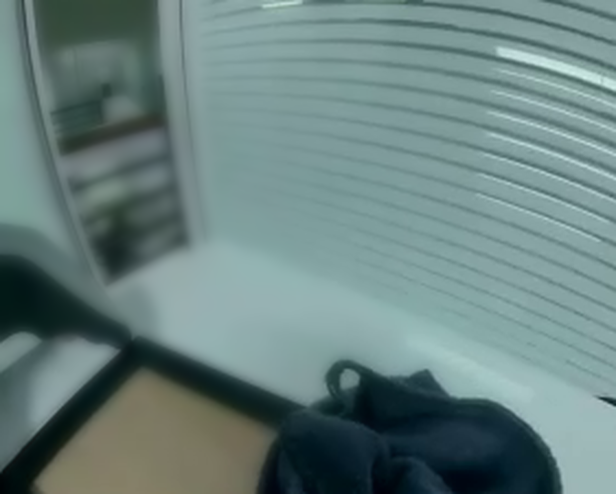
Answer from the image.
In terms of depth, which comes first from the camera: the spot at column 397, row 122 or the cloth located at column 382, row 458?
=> cloth located at column 382, row 458
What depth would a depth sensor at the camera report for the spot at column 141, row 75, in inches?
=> 145.0
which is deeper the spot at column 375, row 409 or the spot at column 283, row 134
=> spot at column 283, row 134
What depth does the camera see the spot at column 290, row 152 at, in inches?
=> 17.6
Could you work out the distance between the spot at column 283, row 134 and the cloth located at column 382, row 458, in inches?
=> 16.5
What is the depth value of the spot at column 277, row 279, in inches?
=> 10.8
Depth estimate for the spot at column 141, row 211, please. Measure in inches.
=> 83.6
